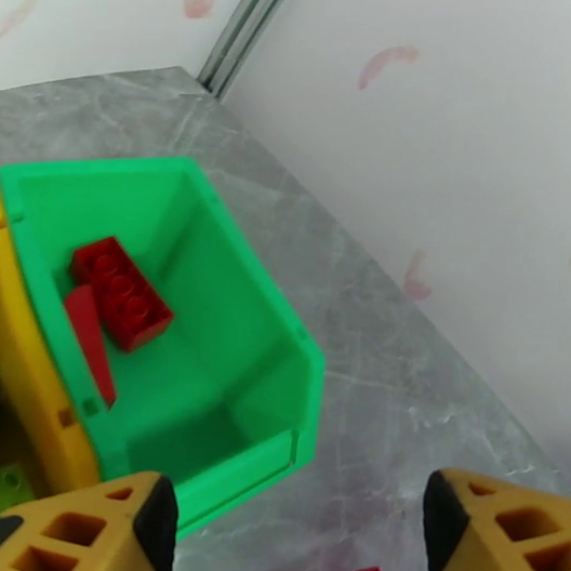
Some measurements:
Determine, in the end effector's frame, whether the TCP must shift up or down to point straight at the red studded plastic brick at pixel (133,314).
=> down
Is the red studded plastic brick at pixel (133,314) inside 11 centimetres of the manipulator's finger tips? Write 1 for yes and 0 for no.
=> 0
